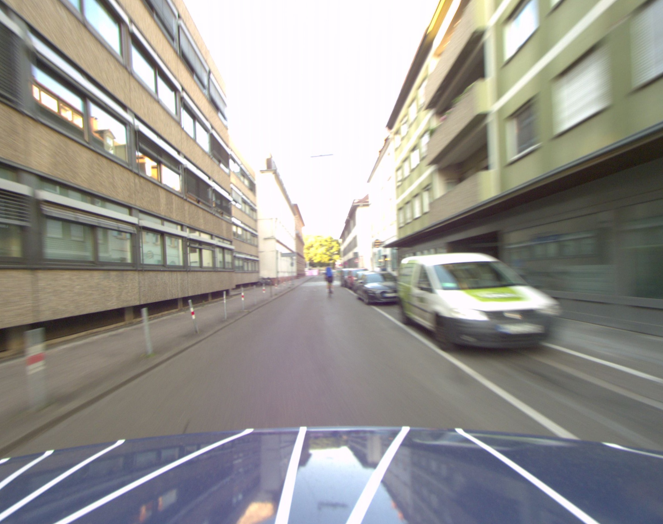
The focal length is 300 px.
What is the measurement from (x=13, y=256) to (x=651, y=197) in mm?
11463

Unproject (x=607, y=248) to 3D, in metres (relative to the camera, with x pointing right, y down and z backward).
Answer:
(5.50, -0.24, -6.69)

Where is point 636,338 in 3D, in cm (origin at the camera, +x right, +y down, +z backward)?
(554, 142, -605)

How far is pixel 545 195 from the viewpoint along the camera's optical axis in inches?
281

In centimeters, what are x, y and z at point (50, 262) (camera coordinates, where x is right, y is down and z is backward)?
(-622, 0, -616)

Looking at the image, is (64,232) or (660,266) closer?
(64,232)

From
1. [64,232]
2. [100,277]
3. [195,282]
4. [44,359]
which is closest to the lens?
[44,359]

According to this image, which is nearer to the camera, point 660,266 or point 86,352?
point 86,352

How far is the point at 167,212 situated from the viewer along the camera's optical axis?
431 inches

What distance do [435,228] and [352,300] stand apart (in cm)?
582

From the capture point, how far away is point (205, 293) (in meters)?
14.1

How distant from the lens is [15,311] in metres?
5.10

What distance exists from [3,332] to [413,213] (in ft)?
62.0

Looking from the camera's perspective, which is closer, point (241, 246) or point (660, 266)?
point (660, 266)

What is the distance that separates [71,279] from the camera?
640 cm

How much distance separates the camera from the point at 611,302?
6698 millimetres

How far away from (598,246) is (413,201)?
13352 mm

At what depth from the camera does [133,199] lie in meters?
8.94

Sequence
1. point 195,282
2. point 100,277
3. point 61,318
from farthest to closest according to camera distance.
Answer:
point 195,282, point 100,277, point 61,318

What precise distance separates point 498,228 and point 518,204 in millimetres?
2449

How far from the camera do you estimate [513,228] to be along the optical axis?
9659mm

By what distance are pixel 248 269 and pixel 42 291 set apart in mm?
25461

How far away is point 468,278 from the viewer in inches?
313
